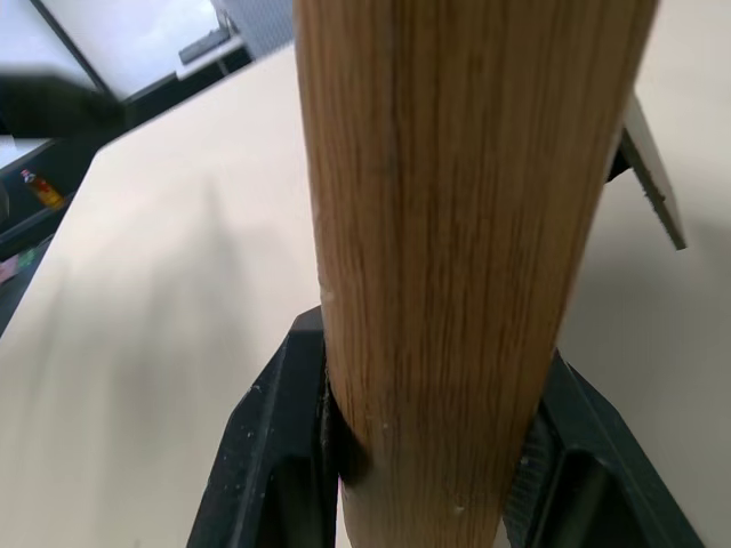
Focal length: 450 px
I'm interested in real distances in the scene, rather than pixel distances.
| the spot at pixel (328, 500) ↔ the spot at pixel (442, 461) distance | 17 mm |
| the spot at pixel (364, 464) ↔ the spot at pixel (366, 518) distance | 15 mm |
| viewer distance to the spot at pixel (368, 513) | 72 mm |
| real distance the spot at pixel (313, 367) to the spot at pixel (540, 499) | 36 mm |
